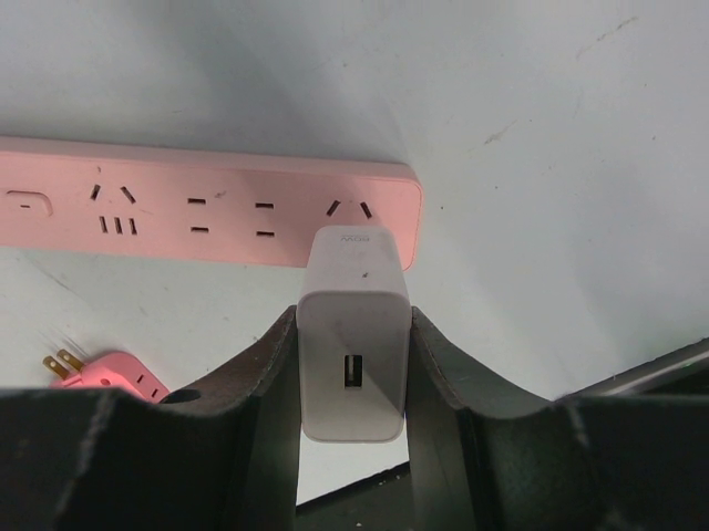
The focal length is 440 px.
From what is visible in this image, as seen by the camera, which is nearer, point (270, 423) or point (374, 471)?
point (270, 423)

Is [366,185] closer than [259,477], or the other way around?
[259,477]

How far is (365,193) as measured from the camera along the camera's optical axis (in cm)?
17.8

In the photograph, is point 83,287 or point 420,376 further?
point 83,287

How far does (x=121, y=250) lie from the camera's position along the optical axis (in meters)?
0.189

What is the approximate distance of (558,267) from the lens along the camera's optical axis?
21.9cm

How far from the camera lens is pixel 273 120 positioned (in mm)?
189

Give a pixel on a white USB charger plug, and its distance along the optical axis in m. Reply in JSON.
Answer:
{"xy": [352, 344], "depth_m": 0.118}

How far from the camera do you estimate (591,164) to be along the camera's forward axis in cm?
19.4

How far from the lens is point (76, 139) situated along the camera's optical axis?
0.641 ft

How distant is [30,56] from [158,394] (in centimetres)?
18.5

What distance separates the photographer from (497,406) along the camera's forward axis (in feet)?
0.224

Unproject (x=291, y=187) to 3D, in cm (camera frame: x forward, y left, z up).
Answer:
(17.7, 2.8, 3.3)

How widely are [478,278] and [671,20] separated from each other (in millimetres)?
131

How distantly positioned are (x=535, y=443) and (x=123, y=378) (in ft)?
0.837

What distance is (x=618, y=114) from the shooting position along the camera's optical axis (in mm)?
183

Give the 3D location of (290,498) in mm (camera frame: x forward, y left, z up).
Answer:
(107, 17, -57)

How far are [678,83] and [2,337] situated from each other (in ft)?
1.210
